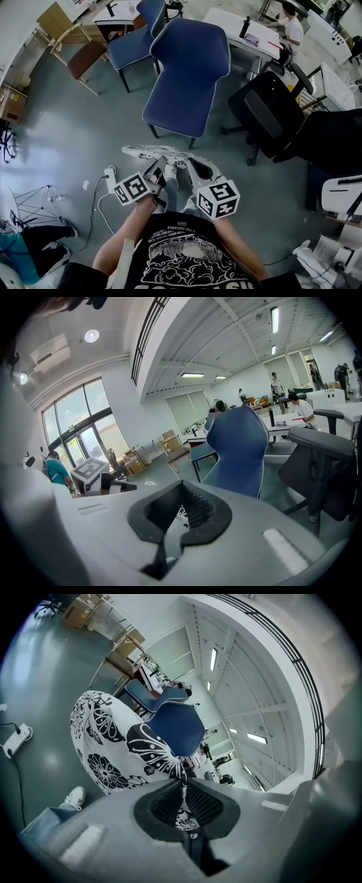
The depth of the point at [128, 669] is 29.8 inches.
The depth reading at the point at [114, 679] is 39.7 inches.
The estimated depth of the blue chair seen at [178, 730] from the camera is 26.0 inches.
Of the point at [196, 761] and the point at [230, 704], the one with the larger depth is the point at [230, 704].
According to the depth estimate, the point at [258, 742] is 112.7 inches from the camera.
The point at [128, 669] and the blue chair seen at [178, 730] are 38.2 inches apart.
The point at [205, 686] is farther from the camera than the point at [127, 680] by 150.9 inches.
